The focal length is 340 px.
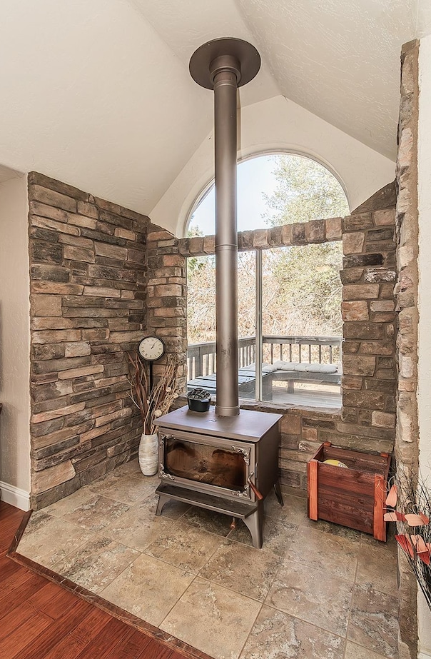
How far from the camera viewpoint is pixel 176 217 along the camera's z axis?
343cm

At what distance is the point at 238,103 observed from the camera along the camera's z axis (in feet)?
9.69

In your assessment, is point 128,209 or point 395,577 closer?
point 395,577

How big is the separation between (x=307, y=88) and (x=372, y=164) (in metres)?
0.72

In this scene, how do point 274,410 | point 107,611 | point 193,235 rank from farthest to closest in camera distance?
1. point 193,235
2. point 274,410
3. point 107,611

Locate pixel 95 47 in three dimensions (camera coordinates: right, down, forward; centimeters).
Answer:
(-72, -169, 203)

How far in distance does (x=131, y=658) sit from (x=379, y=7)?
291 cm

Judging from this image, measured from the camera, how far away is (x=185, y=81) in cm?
257

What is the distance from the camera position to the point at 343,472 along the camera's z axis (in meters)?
2.28

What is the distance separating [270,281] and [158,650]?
2.54 m

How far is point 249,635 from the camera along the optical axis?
160 centimetres

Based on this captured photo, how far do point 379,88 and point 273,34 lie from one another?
71 cm

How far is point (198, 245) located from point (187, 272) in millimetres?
367

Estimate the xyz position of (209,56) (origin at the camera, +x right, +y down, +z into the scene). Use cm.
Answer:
(-4, -188, 232)

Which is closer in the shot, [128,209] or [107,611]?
[107,611]

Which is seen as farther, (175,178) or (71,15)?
(175,178)

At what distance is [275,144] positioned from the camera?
9.64 ft

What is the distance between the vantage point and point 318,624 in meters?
1.65

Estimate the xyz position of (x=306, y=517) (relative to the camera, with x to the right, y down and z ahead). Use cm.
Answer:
(66, 137, 249)

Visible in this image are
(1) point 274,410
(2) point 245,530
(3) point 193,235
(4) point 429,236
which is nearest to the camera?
(4) point 429,236

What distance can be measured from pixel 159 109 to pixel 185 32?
1.85 ft

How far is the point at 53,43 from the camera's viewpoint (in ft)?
6.24

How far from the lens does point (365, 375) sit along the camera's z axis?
8.44 ft
